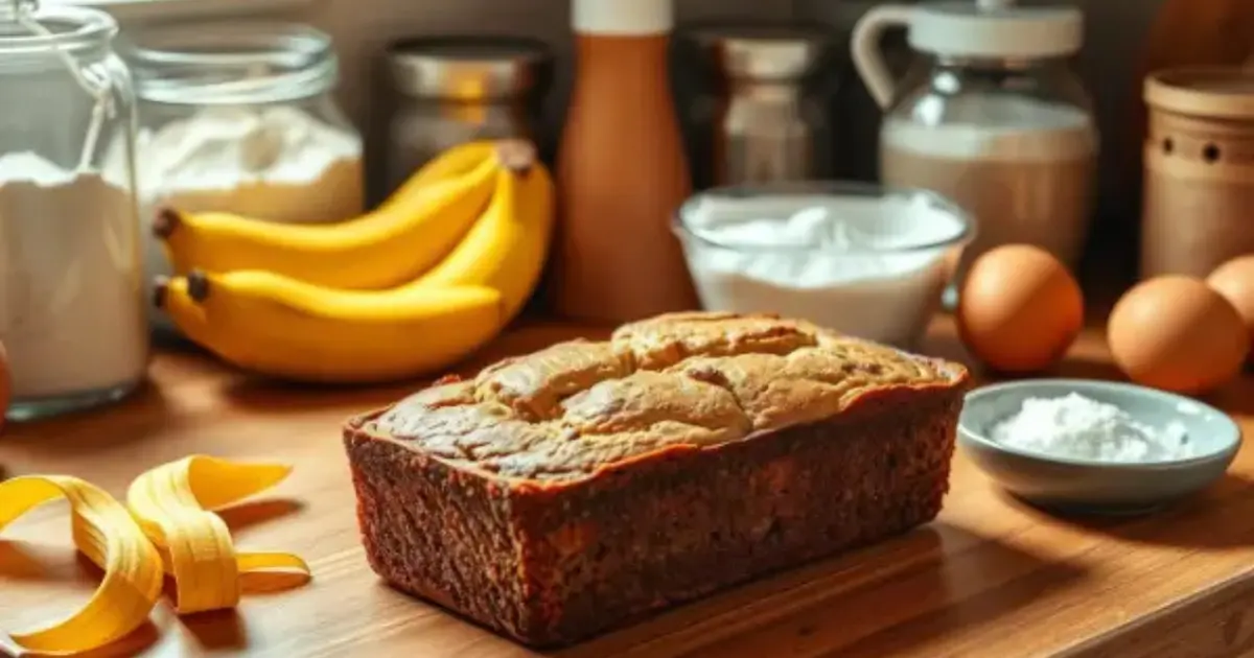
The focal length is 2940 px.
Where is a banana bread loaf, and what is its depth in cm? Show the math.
Position in the image: (650, 469)
Edge pixels: (358, 519), (955, 414)
Size in the image = sqrt((955 - 358)^2 + (519 - 414)^2) = 606 px
Real size: about 21.8 cm
Distance from the camera = focal length * real size / size in the image = 2940 * 21.8 / 606 = 105.8 cm
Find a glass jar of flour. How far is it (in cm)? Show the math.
Position in the image: (239, 126)
Edge pixels: (137, 87), (360, 174)
Size in the image = sqrt((360 - 137)^2 + (174 - 87)^2) = 239 px
Real size: about 10.9 cm
Distance from the camera = focal length * real size / size in the image = 2940 * 10.9 / 239 = 134.1 cm
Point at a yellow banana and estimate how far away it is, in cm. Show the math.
Position in the image: (330, 326)
Edge pixels: (155, 301), (495, 333)
Size in the image = sqrt((495 - 155)^2 + (333 - 301)^2) = 342 px
Real size: about 14.8 cm
Distance from the camera = focal length * real size / size in the image = 2940 * 14.8 / 342 = 127.2 cm
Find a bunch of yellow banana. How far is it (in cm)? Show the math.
Position in the image: (368, 272)
Edge pixels: (171, 318), (552, 231)
Size in the image = sqrt((552 - 171)^2 + (318 - 231)^2) = 391 px
Real size: about 17.3 cm
Distance from the camera = focal length * real size / size in the image = 2940 * 17.3 / 391 = 130.1 cm
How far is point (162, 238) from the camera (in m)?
1.291
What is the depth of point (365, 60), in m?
1.434
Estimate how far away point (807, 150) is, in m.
1.443
